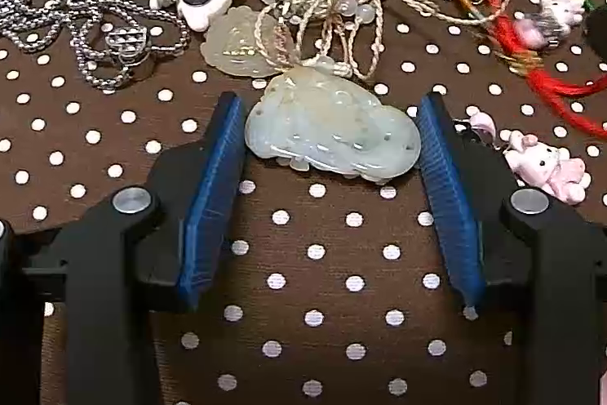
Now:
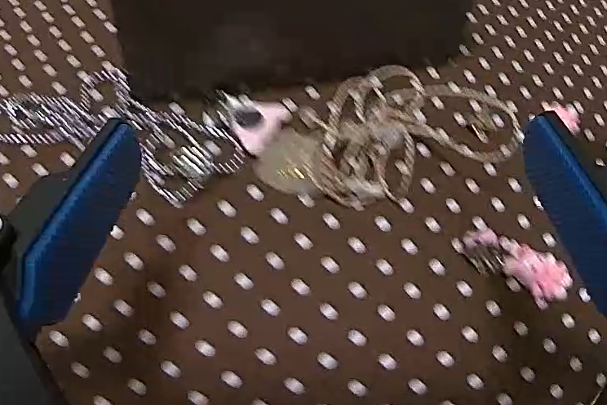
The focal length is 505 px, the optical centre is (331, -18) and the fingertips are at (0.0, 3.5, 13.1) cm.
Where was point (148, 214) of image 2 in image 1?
[78, 106]
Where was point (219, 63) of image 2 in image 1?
out of view
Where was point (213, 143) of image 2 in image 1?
[156, 25]
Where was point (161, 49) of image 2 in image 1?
out of view
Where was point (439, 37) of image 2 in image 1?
out of view
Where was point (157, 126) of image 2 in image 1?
[97, 11]
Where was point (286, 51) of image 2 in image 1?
out of view
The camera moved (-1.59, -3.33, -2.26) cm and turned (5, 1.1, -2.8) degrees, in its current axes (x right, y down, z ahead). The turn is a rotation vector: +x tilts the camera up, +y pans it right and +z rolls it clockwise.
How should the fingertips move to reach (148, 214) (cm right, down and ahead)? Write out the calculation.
Match in image 1: (78, 106)
Lens distortion: large, but it mostly cancels out here
With the camera's turn undone = (78, 106) rotated by (-5, -1.1, 2.8) degrees = (52, 142)
Shift in x = 52 - 148 = -96 px
Pixels from centre = 52 - 331 = -279 px
Depth = (focal length · move right - pixels from centre · move ahead) / shift = (505 · (-1.59) - (-279) · (-2.26)) / (-96) = (-802.95 - 630.54) / (-96) = -1433.49 / (-96) = 14.9 cm
Right of the camera ≈ -6.1 cm
Down from the camera ≈ 7.8 cm
Offset = (right, down, depth) - fingertips = (-6.1, 7.8, 14.9) - (0.0, 3.5, 13.1) = (-6.1, 4.3, 1.8) cm
If I closed now, would that point be between the fingertips? no
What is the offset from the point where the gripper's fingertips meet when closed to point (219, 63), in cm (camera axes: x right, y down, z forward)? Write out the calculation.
Match in image 1: out of view, so can't triangulate
Depth by eye ≈ 17.8 cm
Right of the camera ≈ -4.1 cm
Down from the camera ≈ 2.9 cm
Offset = (right, down, depth) - fingertips = (-4.1, 2.9, 17.8) - (0.0, 3.5, 13.1) = (-4.1, -0.6, 4.7) cm
If I closed now, would that point be between the fingertips? no
